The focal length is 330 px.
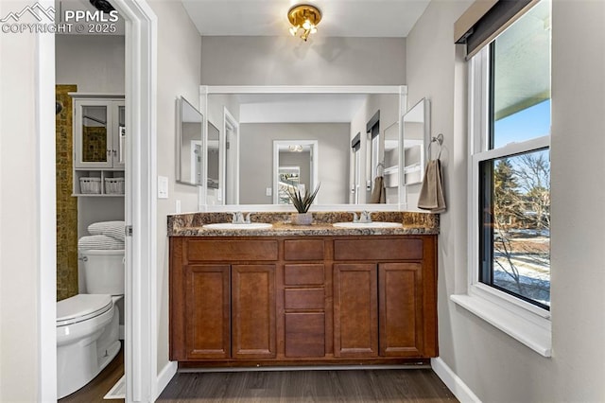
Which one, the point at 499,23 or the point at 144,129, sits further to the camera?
the point at 144,129

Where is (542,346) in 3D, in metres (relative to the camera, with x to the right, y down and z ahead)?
(0.83, 0.51, 1.14)

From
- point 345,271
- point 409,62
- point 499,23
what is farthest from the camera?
point 409,62

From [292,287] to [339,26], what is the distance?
1878 millimetres

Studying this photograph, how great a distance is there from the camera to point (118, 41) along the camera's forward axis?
8.29ft

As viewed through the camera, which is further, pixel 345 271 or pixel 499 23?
pixel 345 271

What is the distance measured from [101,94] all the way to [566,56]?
9.12ft

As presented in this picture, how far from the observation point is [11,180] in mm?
873

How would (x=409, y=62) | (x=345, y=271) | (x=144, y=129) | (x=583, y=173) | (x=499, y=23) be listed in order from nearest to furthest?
(x=583, y=173), (x=499, y=23), (x=144, y=129), (x=345, y=271), (x=409, y=62)

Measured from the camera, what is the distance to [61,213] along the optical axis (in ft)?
8.24

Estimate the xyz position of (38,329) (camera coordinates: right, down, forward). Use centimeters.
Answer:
(-77, 37, 95)

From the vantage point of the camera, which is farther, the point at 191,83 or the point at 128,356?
the point at 191,83

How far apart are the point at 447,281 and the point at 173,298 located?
160 centimetres

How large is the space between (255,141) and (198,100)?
52 centimetres

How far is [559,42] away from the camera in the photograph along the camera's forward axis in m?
1.07

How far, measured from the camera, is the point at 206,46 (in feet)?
8.29

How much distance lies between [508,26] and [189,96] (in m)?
1.90

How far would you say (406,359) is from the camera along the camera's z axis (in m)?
2.04

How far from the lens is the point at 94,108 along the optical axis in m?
2.48

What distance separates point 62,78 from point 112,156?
2.35ft

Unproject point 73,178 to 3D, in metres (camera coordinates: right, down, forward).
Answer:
(-1.74, -0.18, 2.48)

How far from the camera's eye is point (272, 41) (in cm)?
252

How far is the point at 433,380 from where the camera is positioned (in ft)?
6.28
